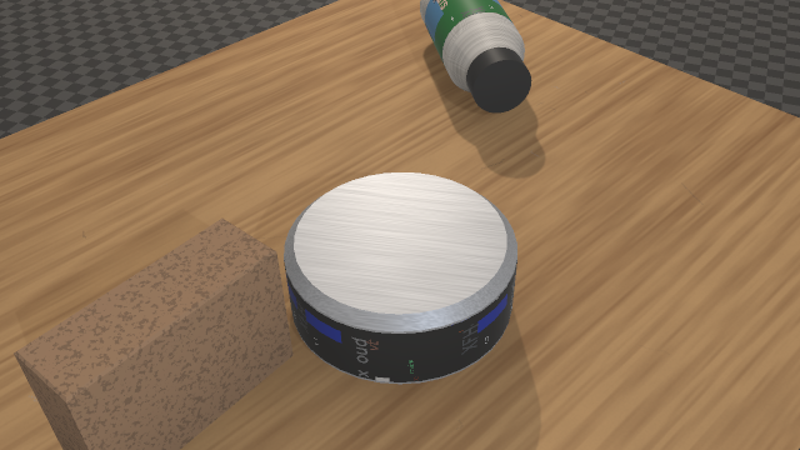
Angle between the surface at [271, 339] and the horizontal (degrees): 90°
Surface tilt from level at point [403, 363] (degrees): 90°
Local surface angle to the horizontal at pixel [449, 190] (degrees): 0°
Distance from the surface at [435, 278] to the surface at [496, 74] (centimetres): 15cm
